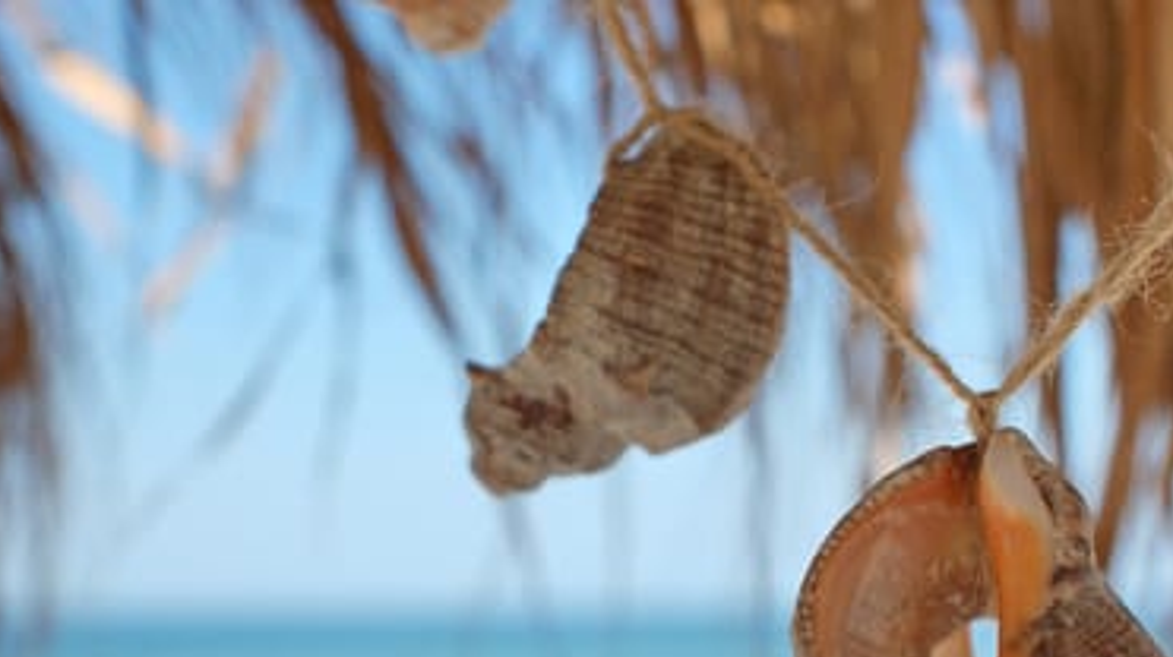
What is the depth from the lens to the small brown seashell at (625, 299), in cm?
70.1
